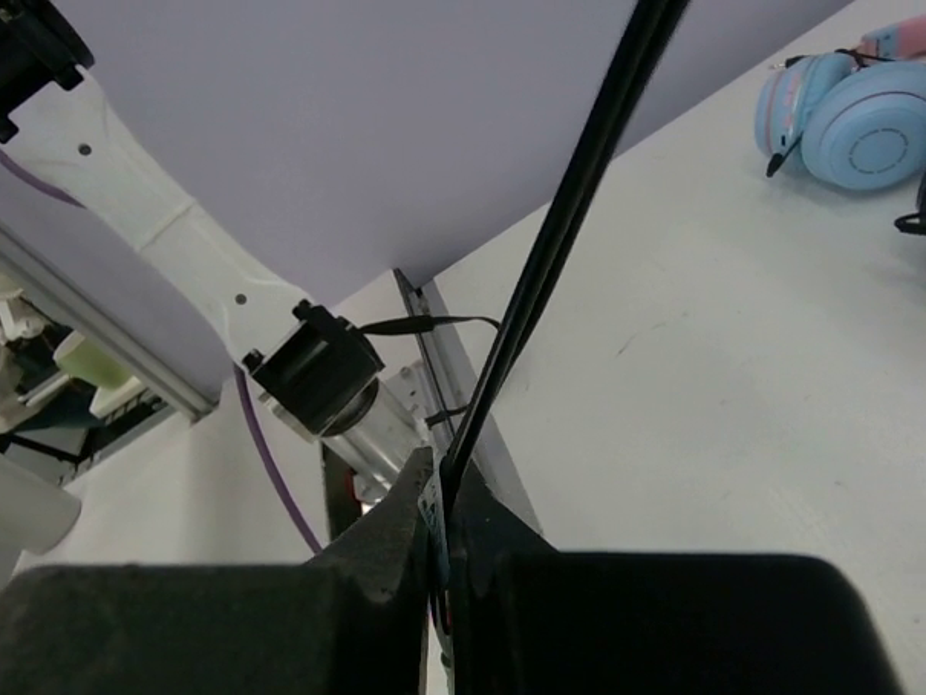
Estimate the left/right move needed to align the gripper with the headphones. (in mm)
right: 279 millimeters
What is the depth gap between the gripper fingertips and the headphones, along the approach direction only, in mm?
320 millimeters
